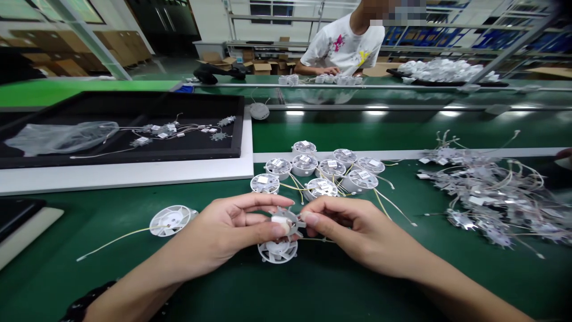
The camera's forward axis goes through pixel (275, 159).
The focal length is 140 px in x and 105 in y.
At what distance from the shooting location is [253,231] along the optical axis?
0.12 m

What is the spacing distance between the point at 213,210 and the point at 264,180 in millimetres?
108

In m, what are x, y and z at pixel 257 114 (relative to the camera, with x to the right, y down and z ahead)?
(-0.056, -0.190, 0.440)

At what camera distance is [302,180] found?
29.3cm

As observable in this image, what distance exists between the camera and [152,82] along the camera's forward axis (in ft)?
2.23

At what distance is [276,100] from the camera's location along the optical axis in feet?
2.00

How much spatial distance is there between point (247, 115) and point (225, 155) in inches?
9.91

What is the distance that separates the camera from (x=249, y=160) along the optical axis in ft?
0.99

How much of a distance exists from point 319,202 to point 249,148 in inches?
9.19

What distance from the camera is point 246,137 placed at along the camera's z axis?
0.37 meters

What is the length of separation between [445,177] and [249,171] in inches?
15.65

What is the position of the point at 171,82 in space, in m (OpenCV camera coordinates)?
(-0.526, -0.520, 0.701)

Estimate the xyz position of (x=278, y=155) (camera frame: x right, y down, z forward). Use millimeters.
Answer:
(9, -13, 338)

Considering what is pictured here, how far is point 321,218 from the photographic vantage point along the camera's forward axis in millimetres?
140

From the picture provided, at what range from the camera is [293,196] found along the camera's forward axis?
0.27 m

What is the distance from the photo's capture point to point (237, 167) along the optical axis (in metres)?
0.28
